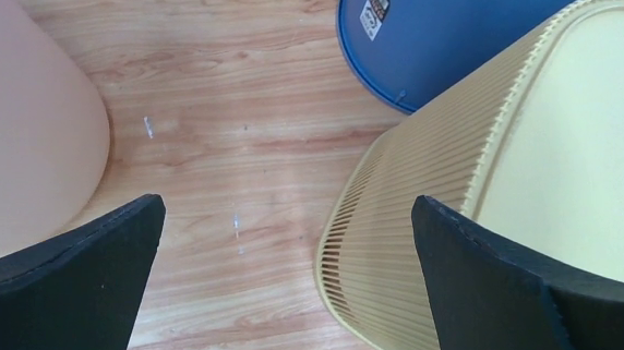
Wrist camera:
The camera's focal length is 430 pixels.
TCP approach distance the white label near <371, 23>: 29.1 cm.
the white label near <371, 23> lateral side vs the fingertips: Right.
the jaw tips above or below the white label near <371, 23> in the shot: Below.
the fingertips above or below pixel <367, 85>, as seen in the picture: Below.
